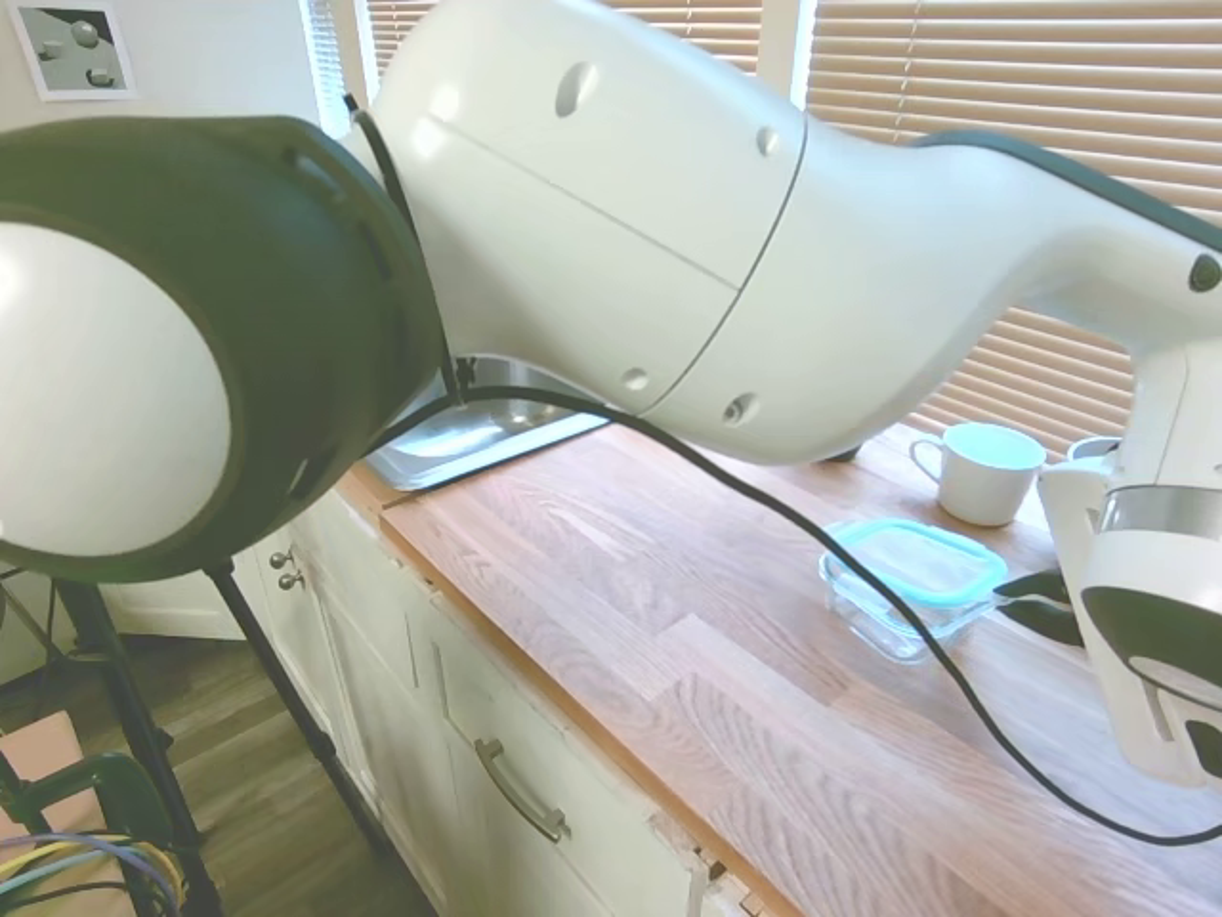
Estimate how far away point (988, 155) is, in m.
0.238
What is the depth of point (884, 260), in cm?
19.1
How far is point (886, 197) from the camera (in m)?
0.195
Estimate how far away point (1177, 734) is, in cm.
43.2
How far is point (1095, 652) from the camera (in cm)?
48.0
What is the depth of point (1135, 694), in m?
0.453
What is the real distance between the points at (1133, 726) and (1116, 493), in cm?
23.1
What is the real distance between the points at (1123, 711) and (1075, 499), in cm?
13.4
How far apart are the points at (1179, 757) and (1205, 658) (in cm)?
20.5
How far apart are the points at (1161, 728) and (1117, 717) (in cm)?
3.2
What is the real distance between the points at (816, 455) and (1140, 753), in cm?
40.6
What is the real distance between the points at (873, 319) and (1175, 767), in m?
0.412
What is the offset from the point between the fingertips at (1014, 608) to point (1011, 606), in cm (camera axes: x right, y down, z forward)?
-1.0, -0.4, -1.4
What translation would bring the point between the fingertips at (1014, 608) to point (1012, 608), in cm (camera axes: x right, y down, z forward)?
-1.0, -0.3, -1.5
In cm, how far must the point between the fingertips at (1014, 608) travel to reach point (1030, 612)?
3.6
